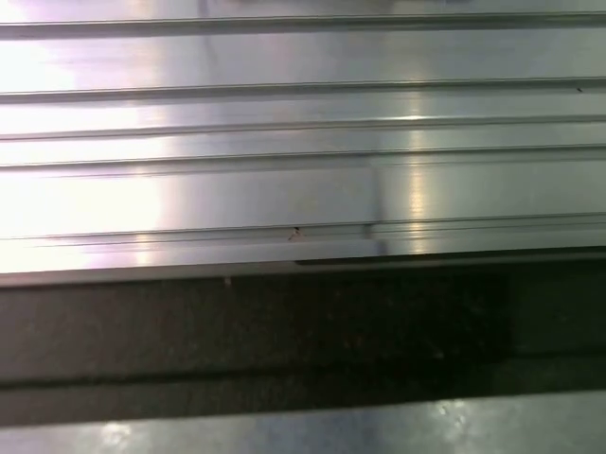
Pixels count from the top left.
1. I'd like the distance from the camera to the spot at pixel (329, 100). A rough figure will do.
21 centimeters.
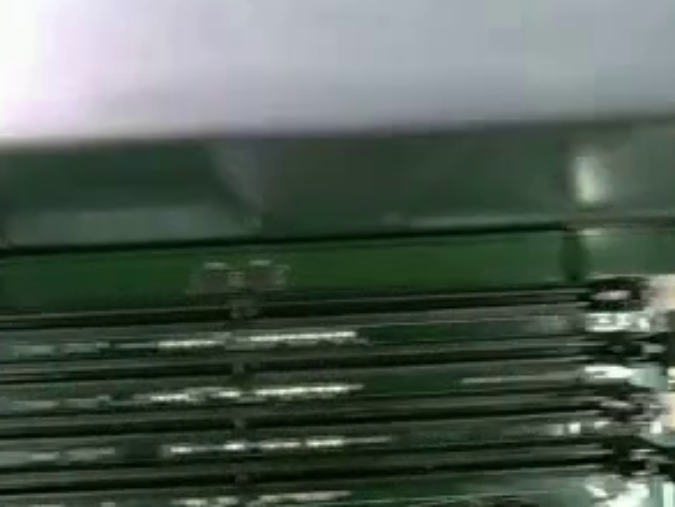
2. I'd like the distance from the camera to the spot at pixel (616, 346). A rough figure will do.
17 centimeters.
